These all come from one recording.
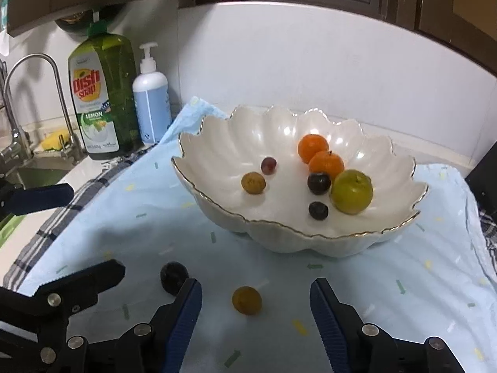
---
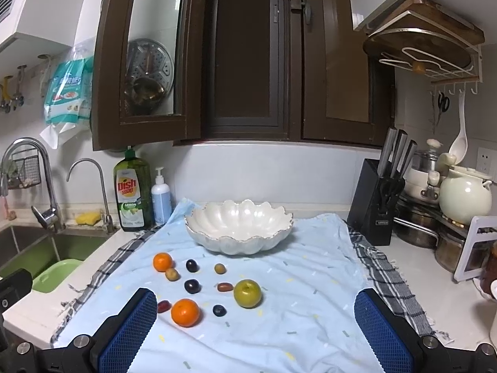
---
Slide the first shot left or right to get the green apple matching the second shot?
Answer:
left
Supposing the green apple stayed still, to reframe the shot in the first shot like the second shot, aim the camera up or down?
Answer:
up
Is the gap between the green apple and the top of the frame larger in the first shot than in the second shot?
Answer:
no
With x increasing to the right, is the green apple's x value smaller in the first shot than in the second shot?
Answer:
no
